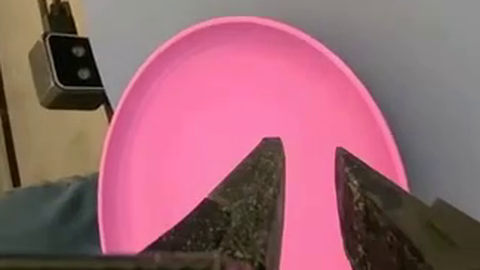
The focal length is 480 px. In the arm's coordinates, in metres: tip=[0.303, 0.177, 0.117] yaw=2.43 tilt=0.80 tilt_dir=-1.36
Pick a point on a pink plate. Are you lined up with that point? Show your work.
Pink plate: at (242, 82)
Where the gripper would land if lowered vertically: (466, 135)
Offset right in the picture ≈ -0.112 m
Offset up in the picture ≈ 0.026 m
Picture right, in the arm's axes = (cos(yaw), sin(yaw)) = (cos(2.43), sin(2.43)) = (-0.757, 0.653)
Picture up, in the arm's axes = (-sin(yaw), cos(yaw)) = (-0.653, -0.757)
Move = offset right · picture right + offset up · picture up = -0.112 · (-0.757, 0.653) + 0.026 · (-0.653, -0.757) = (0.068, -0.093) m
Target = tip + move = (0.303, 0.177) + (0.068, -0.093) = (0.371, 0.084) m
Distance to move = √(0.068² + (-0.093)²) = 0.115 m
Lined up (within 0.02 m)? 0.115 ≥ 0.02, so no
